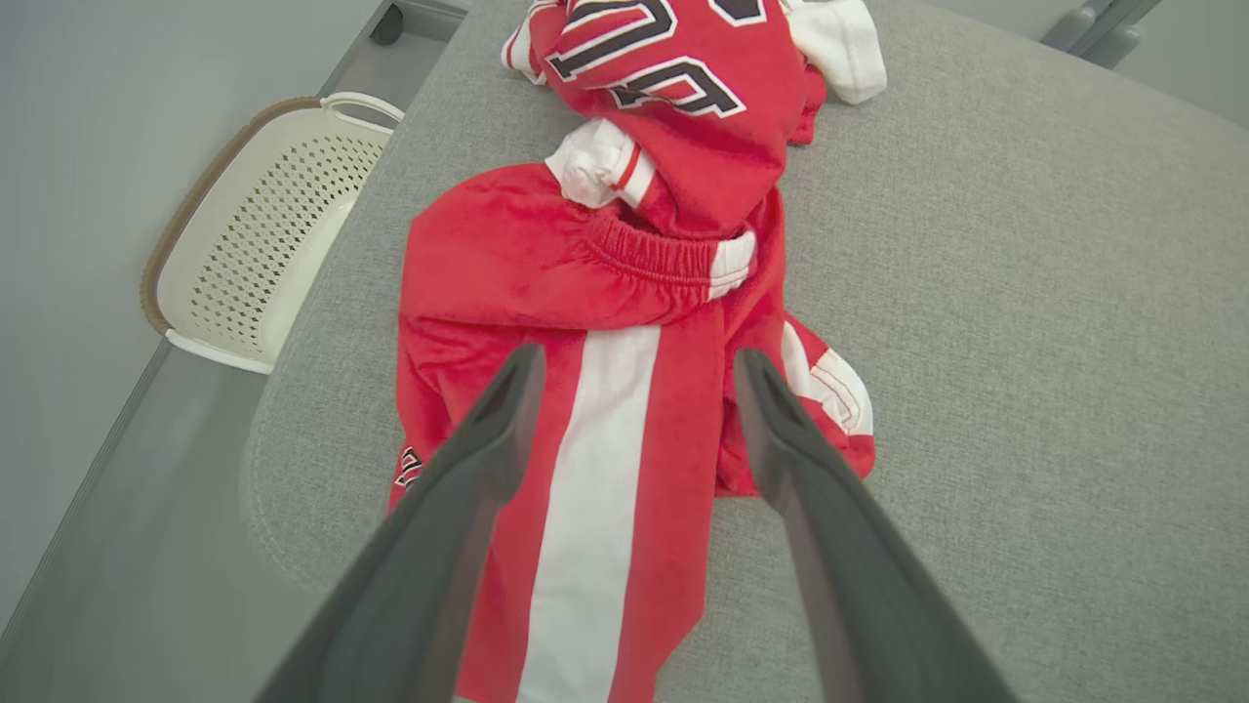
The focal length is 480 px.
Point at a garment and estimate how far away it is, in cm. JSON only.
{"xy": [624, 294], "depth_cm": 18.6}
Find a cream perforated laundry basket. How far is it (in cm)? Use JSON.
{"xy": [264, 255], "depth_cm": 53.1}
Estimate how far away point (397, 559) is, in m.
0.060
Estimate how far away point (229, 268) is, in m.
0.495
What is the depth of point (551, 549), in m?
0.169
